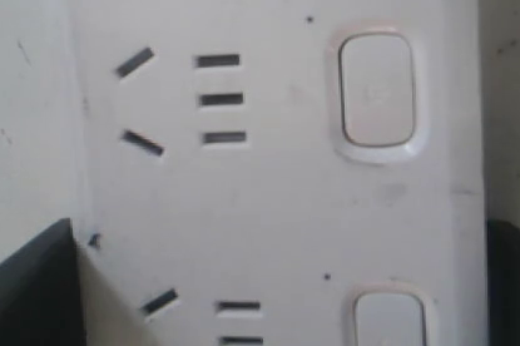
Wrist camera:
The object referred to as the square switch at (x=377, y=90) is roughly 0.6 inches long.
